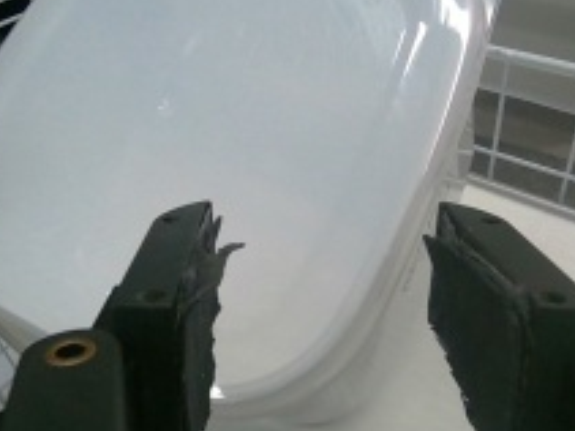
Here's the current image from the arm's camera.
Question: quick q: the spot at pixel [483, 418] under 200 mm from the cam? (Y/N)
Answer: Y

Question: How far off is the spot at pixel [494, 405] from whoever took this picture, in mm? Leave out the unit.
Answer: 80

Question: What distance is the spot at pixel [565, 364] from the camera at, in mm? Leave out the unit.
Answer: 72

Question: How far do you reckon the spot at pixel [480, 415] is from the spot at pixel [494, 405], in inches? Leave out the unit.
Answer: 0.2

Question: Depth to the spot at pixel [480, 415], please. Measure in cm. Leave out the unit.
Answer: 8.4

